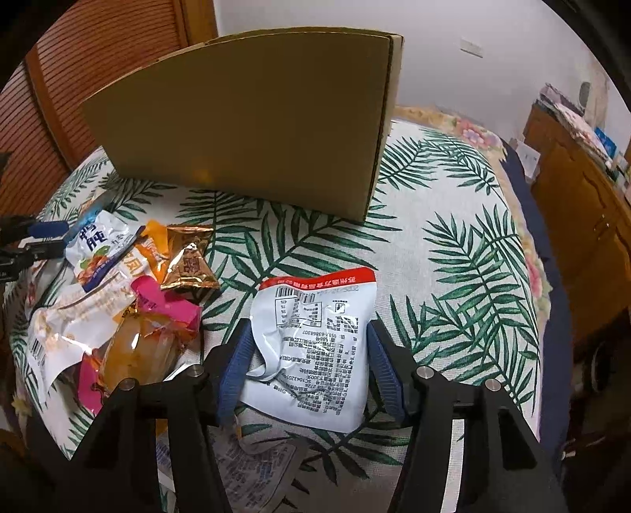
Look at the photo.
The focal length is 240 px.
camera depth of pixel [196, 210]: 18 cm
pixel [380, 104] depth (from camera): 9 cm
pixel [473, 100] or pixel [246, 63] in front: pixel [246, 63]
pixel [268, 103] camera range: 11 cm
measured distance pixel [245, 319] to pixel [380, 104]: 12 cm
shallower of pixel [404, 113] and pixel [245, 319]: pixel [245, 319]
